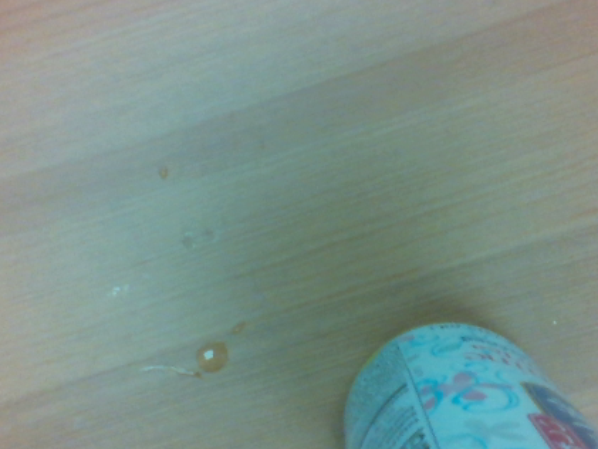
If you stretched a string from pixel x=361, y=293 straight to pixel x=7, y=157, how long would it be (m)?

roughly 0.090 m

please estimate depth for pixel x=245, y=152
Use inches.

roughly 8.0 in

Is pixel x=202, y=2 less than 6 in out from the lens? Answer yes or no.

no

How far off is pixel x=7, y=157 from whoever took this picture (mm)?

roughly 204 mm

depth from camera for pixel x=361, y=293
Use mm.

roughly 208 mm

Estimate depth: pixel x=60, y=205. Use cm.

roughly 20.6 cm

